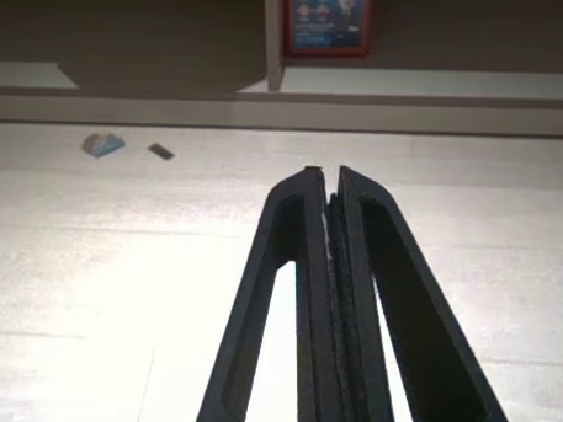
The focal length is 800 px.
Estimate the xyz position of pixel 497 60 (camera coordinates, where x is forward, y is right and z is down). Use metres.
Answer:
(1.304, 0.347, -0.243)

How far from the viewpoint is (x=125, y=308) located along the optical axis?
1015mm

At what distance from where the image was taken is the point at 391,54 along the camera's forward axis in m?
1.32

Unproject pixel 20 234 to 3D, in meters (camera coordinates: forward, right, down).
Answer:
(1.118, -0.367, 0.032)

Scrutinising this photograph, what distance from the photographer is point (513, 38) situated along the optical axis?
1.35m

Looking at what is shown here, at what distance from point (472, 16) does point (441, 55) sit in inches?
5.55

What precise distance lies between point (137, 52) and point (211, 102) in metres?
0.18

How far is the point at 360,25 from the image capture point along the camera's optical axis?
4.199 ft

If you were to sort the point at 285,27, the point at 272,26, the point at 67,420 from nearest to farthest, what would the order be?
the point at 67,420, the point at 272,26, the point at 285,27

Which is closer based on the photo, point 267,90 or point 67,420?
point 67,420

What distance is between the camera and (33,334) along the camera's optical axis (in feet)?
3.23

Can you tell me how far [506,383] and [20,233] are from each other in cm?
68.0

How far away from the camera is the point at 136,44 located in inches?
53.49

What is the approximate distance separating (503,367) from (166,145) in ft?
2.03

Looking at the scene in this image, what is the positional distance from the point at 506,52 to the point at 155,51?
1.898 ft

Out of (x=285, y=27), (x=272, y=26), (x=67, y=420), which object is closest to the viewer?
(x=67, y=420)

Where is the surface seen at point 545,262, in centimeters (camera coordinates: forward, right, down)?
(107.1, 35.0, 6.8)

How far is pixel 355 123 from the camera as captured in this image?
1.28 m

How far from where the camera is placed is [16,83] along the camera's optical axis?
1.28 meters

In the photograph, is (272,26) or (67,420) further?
(272,26)

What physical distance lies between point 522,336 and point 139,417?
468 millimetres

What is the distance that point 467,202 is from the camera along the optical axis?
116.1 centimetres
